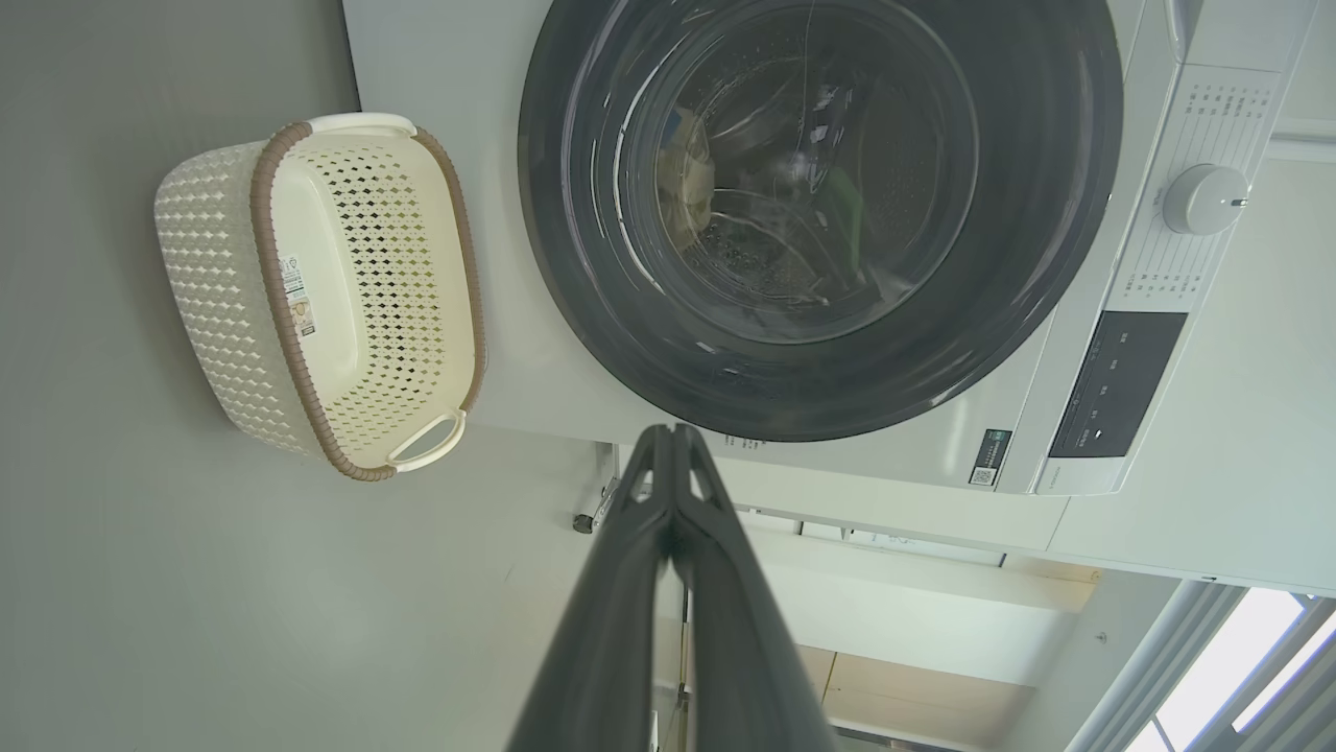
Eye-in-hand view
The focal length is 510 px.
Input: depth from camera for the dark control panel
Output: Roughly 44.5 cm
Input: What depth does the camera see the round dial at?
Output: Roughly 37.4 cm
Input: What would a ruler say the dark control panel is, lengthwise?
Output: Roughly 14.4 cm
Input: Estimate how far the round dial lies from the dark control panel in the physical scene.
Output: Roughly 16.3 cm
